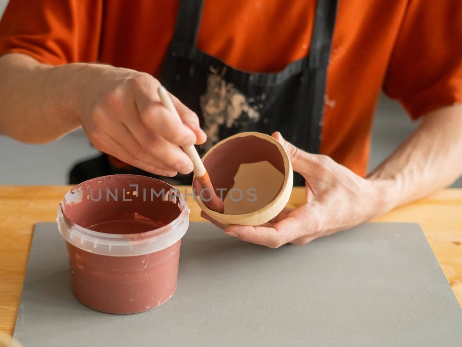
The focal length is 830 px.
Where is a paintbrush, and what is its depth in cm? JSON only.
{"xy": [195, 161], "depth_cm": 75.8}
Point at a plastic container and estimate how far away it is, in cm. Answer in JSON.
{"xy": [122, 242], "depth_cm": 73.1}
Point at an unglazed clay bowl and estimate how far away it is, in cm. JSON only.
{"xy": [248, 178], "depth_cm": 85.9}
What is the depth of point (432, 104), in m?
0.99
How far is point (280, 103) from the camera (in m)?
0.99
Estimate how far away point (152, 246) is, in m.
0.74
